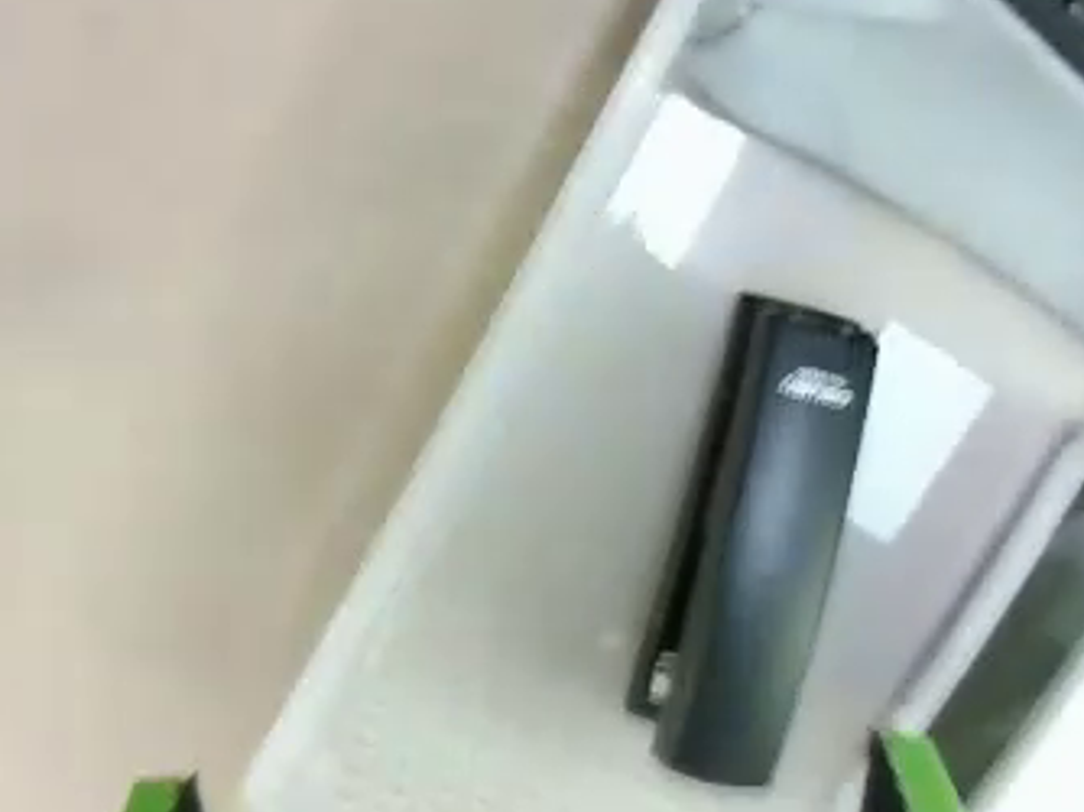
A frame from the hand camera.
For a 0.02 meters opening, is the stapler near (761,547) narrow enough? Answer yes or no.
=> No.
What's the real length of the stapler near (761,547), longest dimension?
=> 0.123 meters.
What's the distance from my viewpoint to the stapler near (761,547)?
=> 0.287 meters.
